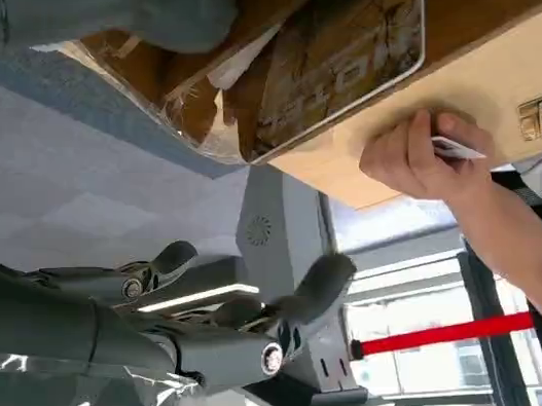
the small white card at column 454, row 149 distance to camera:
38.5 centimeters
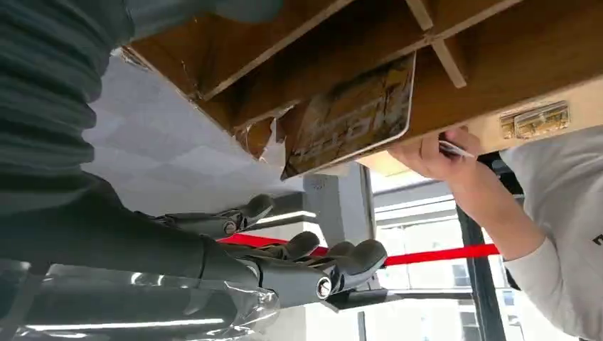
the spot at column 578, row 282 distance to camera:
56.8 centimeters
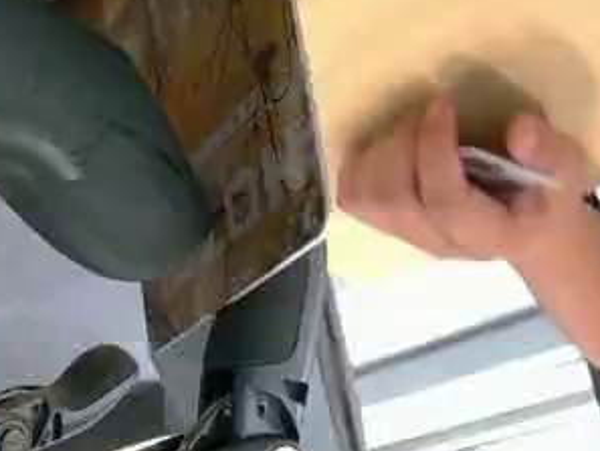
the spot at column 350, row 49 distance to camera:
38.3 centimeters
